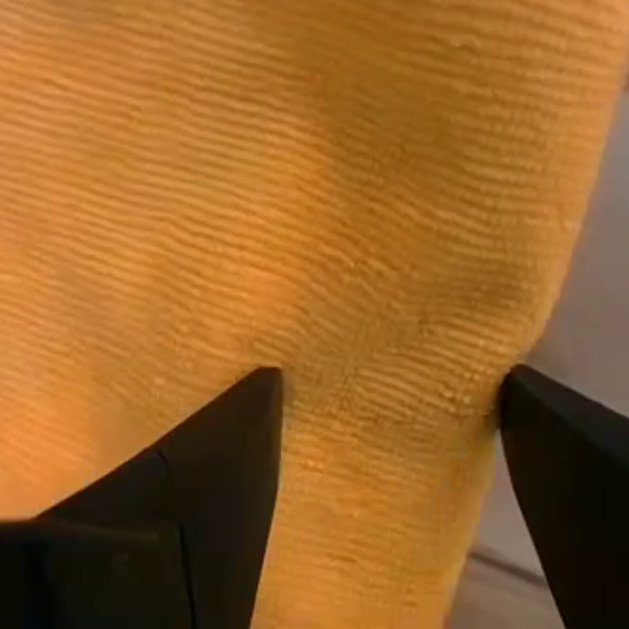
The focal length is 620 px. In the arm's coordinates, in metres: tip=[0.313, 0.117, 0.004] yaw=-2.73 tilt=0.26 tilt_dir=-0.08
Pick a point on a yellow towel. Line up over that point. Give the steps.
Yellow towel: pixel (125, 169)
Where the gripper would land: (399, 386)
Error right in the picture ≈ -0.052 m
Error up in the picture ≈ 0.038 m
Picture right, in the arm's axes = (cos(yaw), sin(yaw)) = (cos(-2.73), sin(-2.73)) = (-0.916, -0.400)
Picture up, in the arm's axes = (-sin(yaw), cos(yaw)) = (0.400, -0.916)
Move = error right * picture right + error up * picture up = -0.052 * (-0.916, -0.400) + 0.038 * (0.400, -0.916) = (0.063, -0.014) m
Goal = tip + move = (0.313, 0.117) + (0.063, -0.014) = (0.376, 0.103) m
Distance to move = sqrt(0.063^2 + (-0.014)^2) = 0.065 m
Lined up before moving (within 0.02 m)? 0.065 >= 0.02, so no
